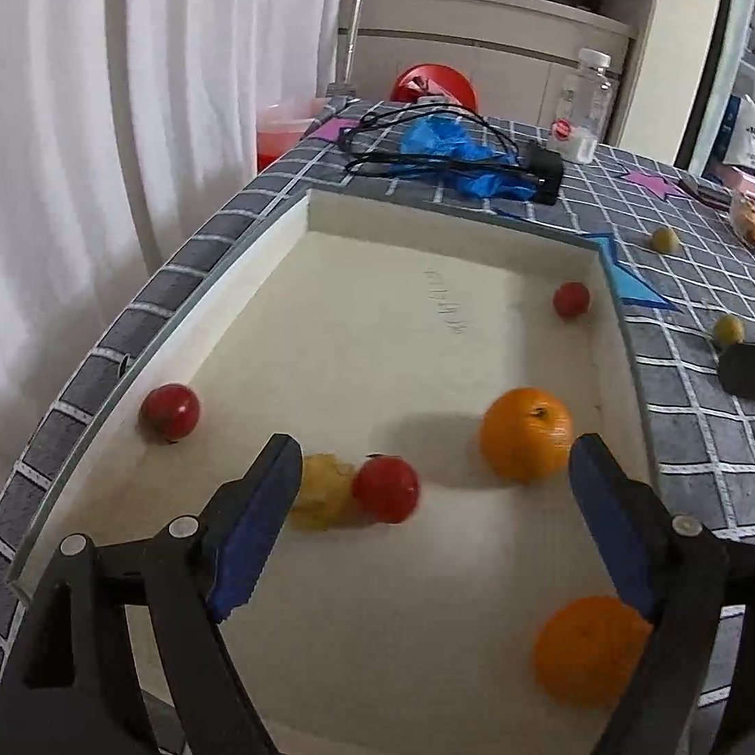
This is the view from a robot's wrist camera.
### If this photo were rotated 90 degrees clockwise, would the red tomato at pixel (387,488) be above or below the small tomato at pixel (572,299)?
Above

### Were the wrist camera rolled upside down about its lens axis, would the red tomato at pixel (387,488) show up to the left or right of the small tomato at pixel (572,299)?
Right

### If the gripper traveled in a straight line from the camera to each object, which trip would be longer, the orange at pixel (526,433) or the small tomato at pixel (572,299)?
The small tomato

### If they were matching objects, which would take up more pixels in this wrist-camera shot, the small tomato at pixel (572,299) or the papery yellow husk fruit at pixel (321,492)?
The papery yellow husk fruit

### To push the orange at pixel (526,433) closer to the papery yellow husk fruit at pixel (321,492), which way in the camera image should the gripper shove it, left or right?
Left

### Tap the papery yellow husk fruit at pixel (321,492) on its right side, camera view. Does the papery yellow husk fruit at pixel (321,492) end up farther or closer, relative to the orange at pixel (526,433)?
Farther

